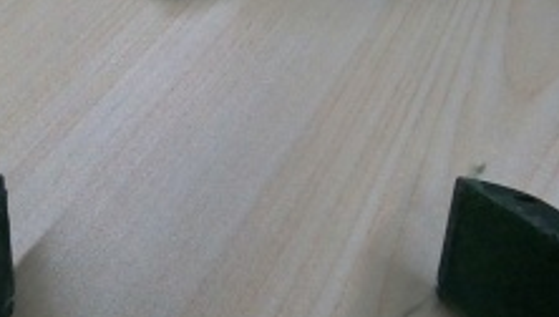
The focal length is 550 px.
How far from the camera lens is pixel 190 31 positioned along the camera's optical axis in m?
0.132

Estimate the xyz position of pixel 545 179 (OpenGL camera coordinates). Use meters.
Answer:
(0.055, -0.005, -0.126)

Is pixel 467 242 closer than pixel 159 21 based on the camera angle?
Yes

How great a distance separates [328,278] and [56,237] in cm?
5.3

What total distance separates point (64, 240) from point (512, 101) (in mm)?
104

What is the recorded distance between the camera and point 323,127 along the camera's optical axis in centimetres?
12.4

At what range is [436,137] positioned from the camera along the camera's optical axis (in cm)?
12.7

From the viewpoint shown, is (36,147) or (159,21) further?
(159,21)

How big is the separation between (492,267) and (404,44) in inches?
2.76

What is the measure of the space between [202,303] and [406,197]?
48mm

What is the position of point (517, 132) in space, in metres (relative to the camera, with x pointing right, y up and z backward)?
(0.051, 0.006, -0.132)

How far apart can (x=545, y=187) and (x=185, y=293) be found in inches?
3.09

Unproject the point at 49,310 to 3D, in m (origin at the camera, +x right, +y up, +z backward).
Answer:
(-0.042, -0.028, -0.094)

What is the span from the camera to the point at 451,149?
12.6 cm

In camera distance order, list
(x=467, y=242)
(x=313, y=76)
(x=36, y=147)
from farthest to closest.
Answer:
(x=313, y=76)
(x=36, y=147)
(x=467, y=242)

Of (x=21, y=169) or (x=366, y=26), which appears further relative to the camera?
(x=366, y=26)

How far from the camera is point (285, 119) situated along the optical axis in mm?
124

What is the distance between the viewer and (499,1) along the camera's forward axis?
0.498 feet

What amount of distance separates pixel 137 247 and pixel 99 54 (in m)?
0.050

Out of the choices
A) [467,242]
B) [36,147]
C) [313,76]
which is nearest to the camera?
[467,242]

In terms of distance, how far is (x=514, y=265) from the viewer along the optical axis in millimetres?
80

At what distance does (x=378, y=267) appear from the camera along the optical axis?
110 mm

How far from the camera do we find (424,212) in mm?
117
